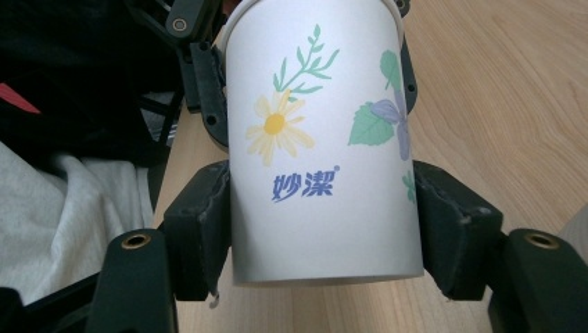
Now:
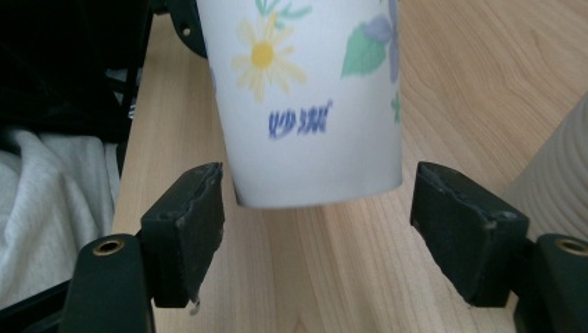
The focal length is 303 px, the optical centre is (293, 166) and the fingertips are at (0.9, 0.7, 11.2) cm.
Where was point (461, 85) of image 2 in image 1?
[491, 135]
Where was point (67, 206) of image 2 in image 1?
[105, 225]
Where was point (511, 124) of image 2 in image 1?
[544, 179]
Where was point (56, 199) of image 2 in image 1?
[96, 218]
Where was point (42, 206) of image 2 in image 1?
[85, 223]
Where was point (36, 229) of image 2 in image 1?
[80, 244]
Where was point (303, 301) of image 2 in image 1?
out of view
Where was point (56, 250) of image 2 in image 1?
[95, 264]
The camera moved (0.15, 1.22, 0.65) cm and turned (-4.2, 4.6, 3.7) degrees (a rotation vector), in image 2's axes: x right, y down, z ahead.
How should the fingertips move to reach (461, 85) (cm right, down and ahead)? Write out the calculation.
Match in image 1: (491, 135)
Lens distortion: small
With the camera's turn undone = (491, 135) rotated by (4.2, -4.6, -3.7) degrees = (457, 103)
Parallax in y = 103 - 85 = 18 px
Pixels from centre = 103 - 166 = -63 px
Depth = (focal length · move down - pixels from centre · move ahead) / parallax = (303 · 1.22 - (-63) · 0.65) / 18 = (369.66 - (-40.95)) / 18 = 410.61 / 18 = 22.8 cm
Right of the camera ≈ 12.8 cm
Down from the camera ≈ -6.1 cm
From the fingertips = (right, down, depth) - fingertips = (12.8, -6.1, 22.8) - (0.9, 0.7, 11.2) = (11.9, -6.8, 11.6) cm
If I closed now, would that point be between the fingertips? no
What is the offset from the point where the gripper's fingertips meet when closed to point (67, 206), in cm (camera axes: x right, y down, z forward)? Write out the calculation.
Match in image 1: (105, 225)
Lens distortion: small, but the shift is too small to rely on once the turn is undone
Depth by eye ≈ 23.2 cm
Right of the camera ≈ -17.5 cm
Down from the camera ≈ 3.1 cm
From the fingertips = (right, down, depth) - fingertips = (-17.5, 3.1, 23.2) - (0.9, 0.7, 11.2) = (-18.4, 2.4, 12.0) cm
If I closed now, would that point be between the fingertips? no
